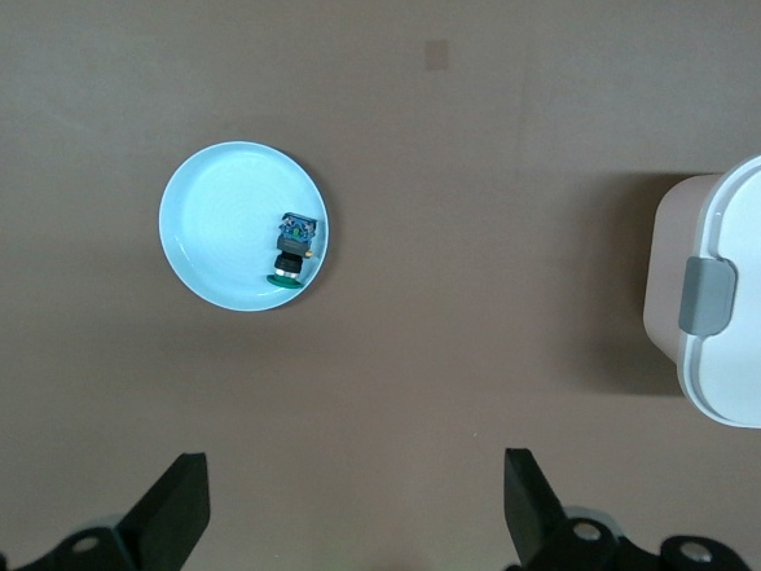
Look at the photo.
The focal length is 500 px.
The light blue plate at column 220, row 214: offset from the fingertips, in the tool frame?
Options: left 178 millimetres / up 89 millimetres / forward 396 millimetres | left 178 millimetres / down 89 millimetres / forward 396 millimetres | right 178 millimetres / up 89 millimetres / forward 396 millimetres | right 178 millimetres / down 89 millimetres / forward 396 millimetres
left 178 millimetres / up 89 millimetres / forward 396 millimetres

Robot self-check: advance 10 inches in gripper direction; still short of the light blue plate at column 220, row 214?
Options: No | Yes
Yes

